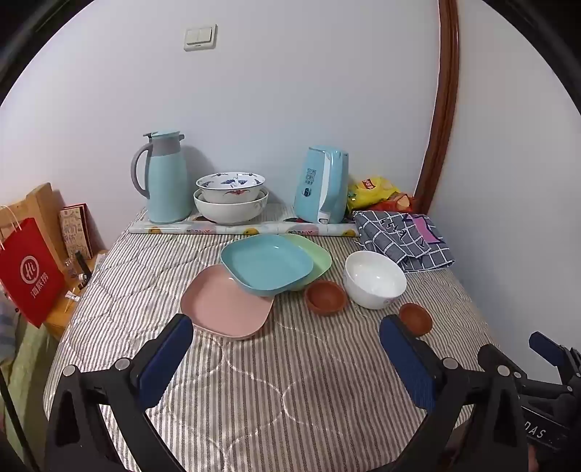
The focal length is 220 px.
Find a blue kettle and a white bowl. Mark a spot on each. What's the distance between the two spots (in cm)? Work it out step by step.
Blue kettle: at (321, 190), depth ≈ 53.4 cm
White bowl: at (374, 281), depth ≈ 41.5 cm
Offset across the image ≈ 22.6 cm
Depth offset = 53.4 − 41.5 = 11.9 cm
Total distance = √(offset across the image² + depth offset²) = √(22.6² + 11.9²) = 25.5 cm
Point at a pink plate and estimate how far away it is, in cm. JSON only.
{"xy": [218, 307], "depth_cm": 34.9}
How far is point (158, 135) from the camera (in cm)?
41.3
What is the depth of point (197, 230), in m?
0.502
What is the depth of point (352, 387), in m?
0.261
